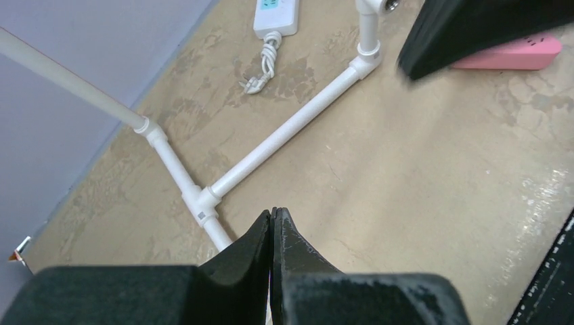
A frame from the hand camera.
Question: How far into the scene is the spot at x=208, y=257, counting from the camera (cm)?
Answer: about 46.0 cm

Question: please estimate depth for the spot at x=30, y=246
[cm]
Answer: about 57.6 cm

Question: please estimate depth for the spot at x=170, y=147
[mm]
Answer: about 528 mm

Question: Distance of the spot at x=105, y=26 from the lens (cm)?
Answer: about 51.7 cm

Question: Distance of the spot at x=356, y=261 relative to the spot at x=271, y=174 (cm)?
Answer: about 18.4 cm

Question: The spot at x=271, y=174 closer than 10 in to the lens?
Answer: no

